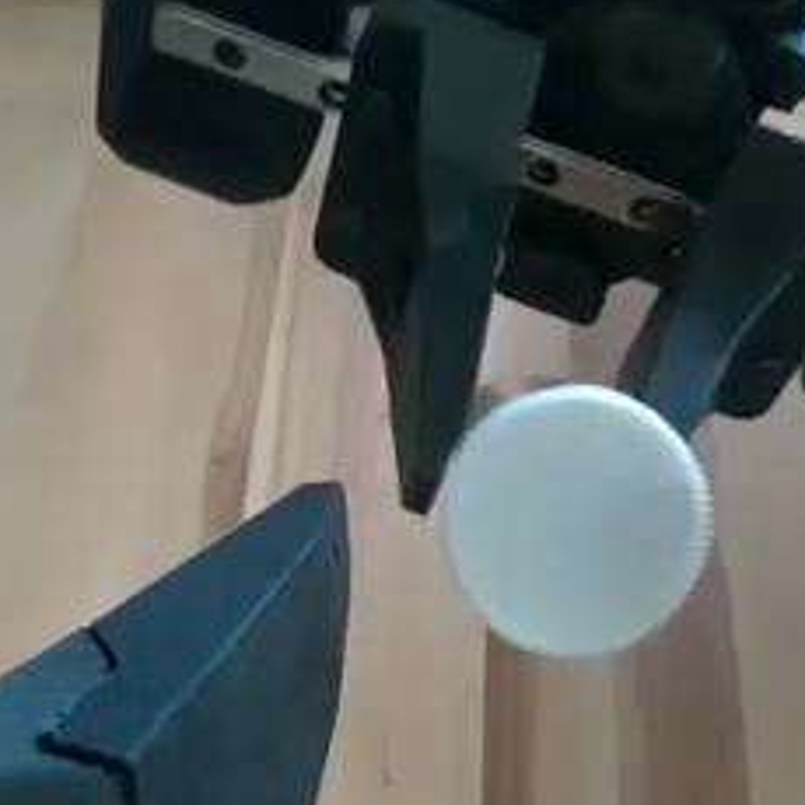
How wide should I open the fingers to get around the white cap? 3 centimetres
Estimate depth: the white cap. 12 centimetres
